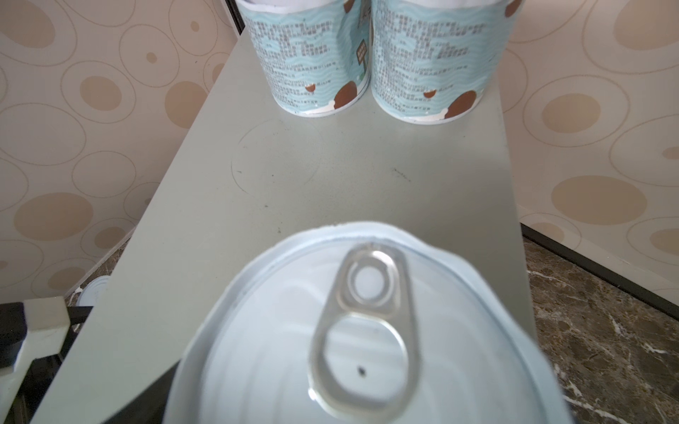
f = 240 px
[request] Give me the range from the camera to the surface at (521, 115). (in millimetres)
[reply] About 359 millimetres
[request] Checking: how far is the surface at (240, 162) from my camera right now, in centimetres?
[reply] About 15.4 centimetres
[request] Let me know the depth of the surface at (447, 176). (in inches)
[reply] About 5.3 inches
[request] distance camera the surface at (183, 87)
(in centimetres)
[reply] About 55.0 centimetres
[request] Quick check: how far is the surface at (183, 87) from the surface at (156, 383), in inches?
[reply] About 25.7 inches
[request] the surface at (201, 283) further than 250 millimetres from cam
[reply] No
